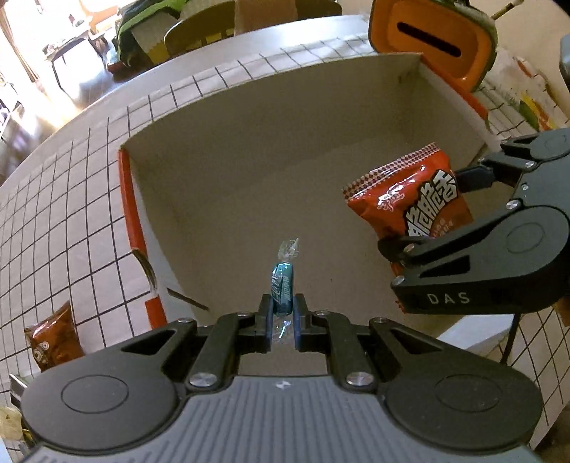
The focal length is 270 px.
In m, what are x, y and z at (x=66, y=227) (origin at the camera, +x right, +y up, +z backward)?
(-0.278, 0.013, -0.260)

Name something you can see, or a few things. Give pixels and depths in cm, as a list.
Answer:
- small teal twist-wrapped candy (282,289): 13.3 cm
- grid-patterned table (71,199): 27.6 cm

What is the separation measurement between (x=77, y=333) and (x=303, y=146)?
0.31 metres

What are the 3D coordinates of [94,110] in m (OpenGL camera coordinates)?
(-0.338, 0.228, -0.351)

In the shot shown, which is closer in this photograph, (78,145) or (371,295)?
(371,295)

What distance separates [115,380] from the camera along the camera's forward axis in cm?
5.1

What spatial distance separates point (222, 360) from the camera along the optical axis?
0.221 ft

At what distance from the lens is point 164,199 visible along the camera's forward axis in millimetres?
218

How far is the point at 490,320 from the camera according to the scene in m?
0.19

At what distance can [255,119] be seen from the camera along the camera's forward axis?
0.646ft

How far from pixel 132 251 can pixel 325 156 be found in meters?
0.21

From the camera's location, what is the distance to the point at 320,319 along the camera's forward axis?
101 mm

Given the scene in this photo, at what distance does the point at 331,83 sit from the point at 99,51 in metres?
3.71

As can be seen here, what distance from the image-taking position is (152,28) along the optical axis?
1.11 meters

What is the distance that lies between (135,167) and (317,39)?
40.9 centimetres

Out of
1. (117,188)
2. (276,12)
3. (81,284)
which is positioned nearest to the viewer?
(81,284)

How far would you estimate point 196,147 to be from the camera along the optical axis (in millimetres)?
193

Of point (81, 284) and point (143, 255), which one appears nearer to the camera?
point (143, 255)
